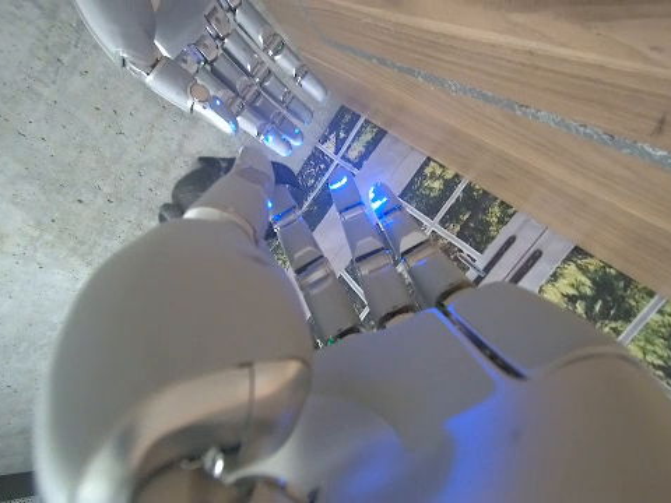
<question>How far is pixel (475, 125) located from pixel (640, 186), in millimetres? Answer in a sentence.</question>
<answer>Pixel (640, 186) lies at a distance from pixel (475, 125) of about 190mm.</answer>
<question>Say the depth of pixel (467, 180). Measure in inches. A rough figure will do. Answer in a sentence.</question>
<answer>The camera sees pixel (467, 180) at a depth of 24in.</answer>
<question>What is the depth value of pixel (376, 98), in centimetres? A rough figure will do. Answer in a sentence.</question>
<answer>Relative to the camera, pixel (376, 98) sits at a depth of 63cm.</answer>
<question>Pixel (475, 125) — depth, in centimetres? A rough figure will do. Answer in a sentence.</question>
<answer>The distance between the lens and pixel (475, 125) is 41cm.</answer>
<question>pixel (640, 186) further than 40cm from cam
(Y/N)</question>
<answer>N</answer>
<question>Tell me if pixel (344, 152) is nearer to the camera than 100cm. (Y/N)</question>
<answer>Y</answer>
